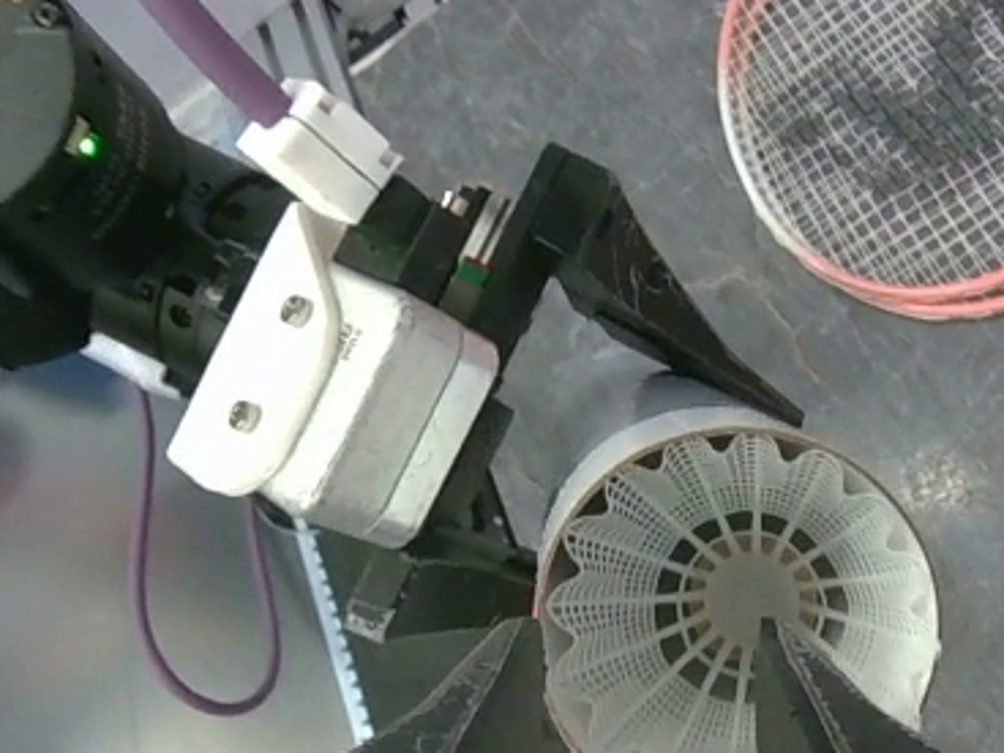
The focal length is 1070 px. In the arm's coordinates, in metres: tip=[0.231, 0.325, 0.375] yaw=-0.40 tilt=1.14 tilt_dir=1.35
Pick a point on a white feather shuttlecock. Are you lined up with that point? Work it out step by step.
White feather shuttlecock: at (707, 536)
Spot straight below the gripper: (714, 664)
Error right in the picture ≈ 0.001 m
Error up in the picture ≈ 0.020 m
Picture right, in the arm's axes = (cos(yaw), sin(yaw)) = (cos(-0.40), sin(-0.40)) = (0.921, -0.389)
Picture up, in the arm's axes = (-sin(yaw), cos(yaw)) = (0.389, 0.921)
Move = error right · picture right + error up · picture up = 0.001 · (0.921, -0.389) + 0.020 · (0.389, 0.921) = (0.009, 0.018) m
Target = tip + move = (0.231, 0.325) + (0.009, 0.018) = (0.240, 0.343) m
Distance to move = √(0.009² + 0.018²) = 0.02012 m
Lined up (within 0.02 m)? 0.02012 ≥ 0.02, so no
